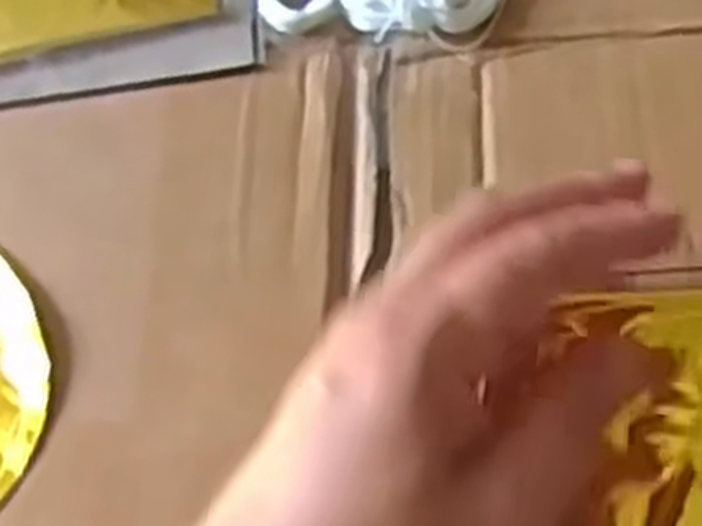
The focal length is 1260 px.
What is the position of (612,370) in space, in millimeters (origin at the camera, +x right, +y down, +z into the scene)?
(63, 26, 300)

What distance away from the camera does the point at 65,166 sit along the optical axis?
41.9 centimetres

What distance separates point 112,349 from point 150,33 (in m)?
0.115

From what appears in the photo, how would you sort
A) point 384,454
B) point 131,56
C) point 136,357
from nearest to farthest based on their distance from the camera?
point 384,454
point 136,357
point 131,56

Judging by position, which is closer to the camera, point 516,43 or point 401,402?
point 401,402

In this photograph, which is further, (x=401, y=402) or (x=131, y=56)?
(x=131, y=56)

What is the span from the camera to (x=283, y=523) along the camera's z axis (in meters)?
0.277

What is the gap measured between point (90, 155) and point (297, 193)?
0.225 ft

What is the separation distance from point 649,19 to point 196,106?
0.152 meters

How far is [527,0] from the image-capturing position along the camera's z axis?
1.373 ft

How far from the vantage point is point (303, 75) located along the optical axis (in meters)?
0.425

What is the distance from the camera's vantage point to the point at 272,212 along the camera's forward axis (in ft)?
1.315

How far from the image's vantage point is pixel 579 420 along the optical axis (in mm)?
291

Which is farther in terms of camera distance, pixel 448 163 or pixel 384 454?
pixel 448 163

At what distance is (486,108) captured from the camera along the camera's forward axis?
1.324 feet

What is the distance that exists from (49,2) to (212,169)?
3.60 inches

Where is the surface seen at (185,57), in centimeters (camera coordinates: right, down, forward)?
(-5.5, -6.9, 43.4)

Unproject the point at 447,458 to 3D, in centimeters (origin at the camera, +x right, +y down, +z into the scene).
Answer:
(2.1, 4.1, 27.1)

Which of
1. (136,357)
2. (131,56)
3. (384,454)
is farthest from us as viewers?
(131,56)

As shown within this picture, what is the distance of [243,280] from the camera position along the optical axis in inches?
15.44

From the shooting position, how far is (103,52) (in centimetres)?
43.9

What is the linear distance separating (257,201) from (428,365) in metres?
0.144

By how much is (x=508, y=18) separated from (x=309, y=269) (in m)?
0.108
